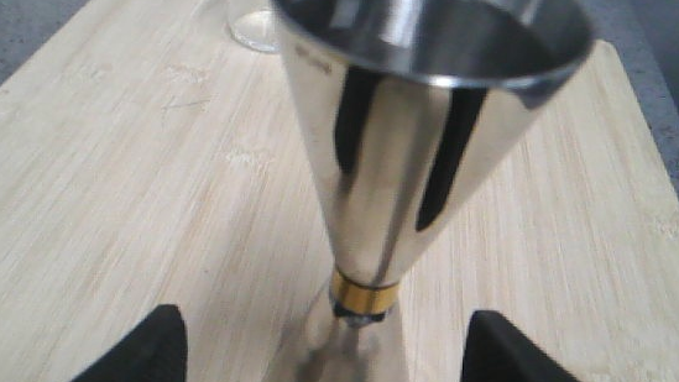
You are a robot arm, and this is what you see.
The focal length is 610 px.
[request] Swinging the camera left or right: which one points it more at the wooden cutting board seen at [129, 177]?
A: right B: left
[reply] B
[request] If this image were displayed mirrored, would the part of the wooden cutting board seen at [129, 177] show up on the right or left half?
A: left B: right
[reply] B
